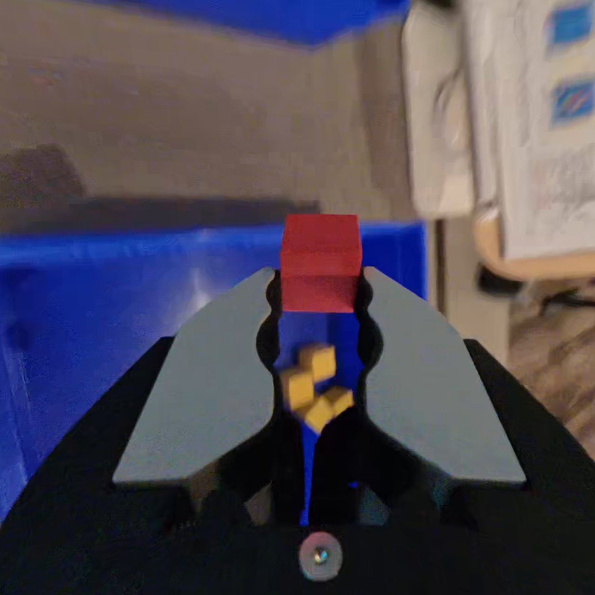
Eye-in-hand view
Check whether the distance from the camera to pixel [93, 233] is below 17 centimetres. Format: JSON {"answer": false}
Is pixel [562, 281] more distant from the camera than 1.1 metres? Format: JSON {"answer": true}
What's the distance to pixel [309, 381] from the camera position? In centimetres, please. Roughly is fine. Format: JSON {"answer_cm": 34}
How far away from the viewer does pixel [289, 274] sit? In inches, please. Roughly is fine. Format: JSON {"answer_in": 5}
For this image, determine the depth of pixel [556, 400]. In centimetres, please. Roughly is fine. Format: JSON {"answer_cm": 238}
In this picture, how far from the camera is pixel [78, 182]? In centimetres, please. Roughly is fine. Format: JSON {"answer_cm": 26}
